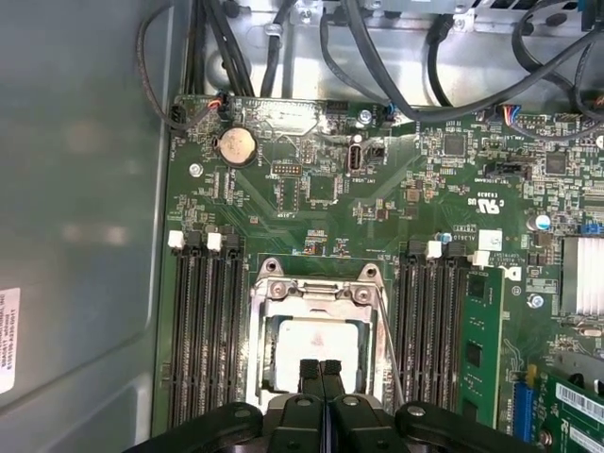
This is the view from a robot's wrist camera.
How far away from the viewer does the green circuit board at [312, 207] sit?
8.3 in

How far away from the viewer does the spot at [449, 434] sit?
3.8 in

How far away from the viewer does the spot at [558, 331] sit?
8.1 in

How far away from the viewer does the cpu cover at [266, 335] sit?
8.1 in

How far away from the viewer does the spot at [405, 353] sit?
8.1 in

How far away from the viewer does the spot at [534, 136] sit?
8.1 in

